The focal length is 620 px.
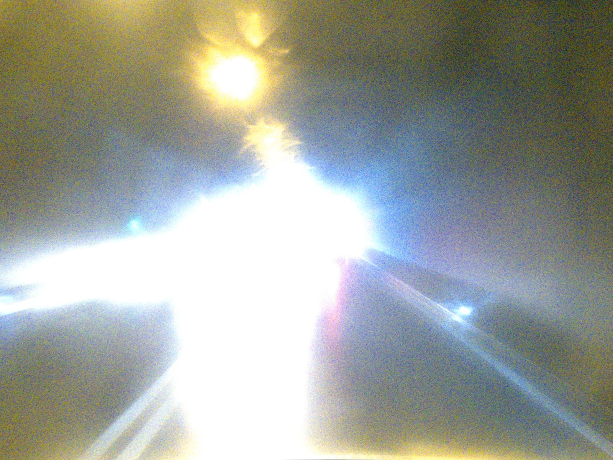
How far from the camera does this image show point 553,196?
9888 millimetres

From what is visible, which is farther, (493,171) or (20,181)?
(20,181)

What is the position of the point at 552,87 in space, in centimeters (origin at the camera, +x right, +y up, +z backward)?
(380, 210, -942)

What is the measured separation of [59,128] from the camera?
1547 centimetres

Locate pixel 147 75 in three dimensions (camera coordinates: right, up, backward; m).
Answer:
(-3.84, 3.56, -15.11)

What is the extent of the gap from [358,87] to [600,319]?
36.3ft

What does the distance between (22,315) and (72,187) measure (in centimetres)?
730

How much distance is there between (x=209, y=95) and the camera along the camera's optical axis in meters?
17.7

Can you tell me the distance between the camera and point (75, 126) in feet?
54.8

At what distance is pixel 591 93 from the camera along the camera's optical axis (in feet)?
27.1

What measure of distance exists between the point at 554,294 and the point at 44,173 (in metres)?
12.0

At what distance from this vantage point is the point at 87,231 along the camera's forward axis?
1794 centimetres

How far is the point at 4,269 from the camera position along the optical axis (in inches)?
518

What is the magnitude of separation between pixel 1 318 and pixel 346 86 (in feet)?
36.2

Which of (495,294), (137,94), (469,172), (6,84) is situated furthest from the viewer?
(137,94)

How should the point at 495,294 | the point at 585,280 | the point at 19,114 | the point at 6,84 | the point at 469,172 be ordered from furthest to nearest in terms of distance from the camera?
the point at 469,172, the point at 19,114, the point at 6,84, the point at 495,294, the point at 585,280

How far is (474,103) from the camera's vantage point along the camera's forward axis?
42.6ft

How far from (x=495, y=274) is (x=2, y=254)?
1037 centimetres

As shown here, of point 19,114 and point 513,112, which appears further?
point 19,114

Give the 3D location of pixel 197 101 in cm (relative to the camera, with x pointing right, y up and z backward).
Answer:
(-317, 356, -1809)

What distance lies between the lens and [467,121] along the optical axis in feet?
46.4

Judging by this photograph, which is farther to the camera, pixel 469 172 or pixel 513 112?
pixel 469 172

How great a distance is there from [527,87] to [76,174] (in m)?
12.3
